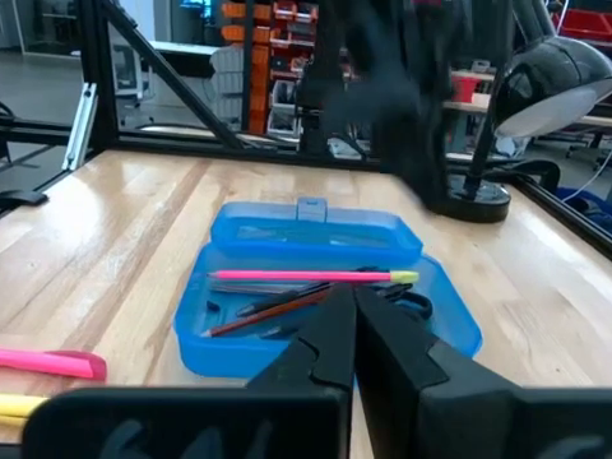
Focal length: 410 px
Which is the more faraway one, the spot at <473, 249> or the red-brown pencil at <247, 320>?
The spot at <473, 249>.
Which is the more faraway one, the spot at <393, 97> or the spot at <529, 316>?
The spot at <529, 316>.
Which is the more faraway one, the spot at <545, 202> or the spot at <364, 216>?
The spot at <545, 202>.
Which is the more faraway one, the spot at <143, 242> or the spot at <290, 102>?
The spot at <290, 102>.
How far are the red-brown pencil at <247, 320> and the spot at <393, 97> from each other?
7.7 inches.
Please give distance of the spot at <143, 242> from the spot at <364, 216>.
10.0 inches.
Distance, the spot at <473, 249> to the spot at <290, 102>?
80.2 inches.
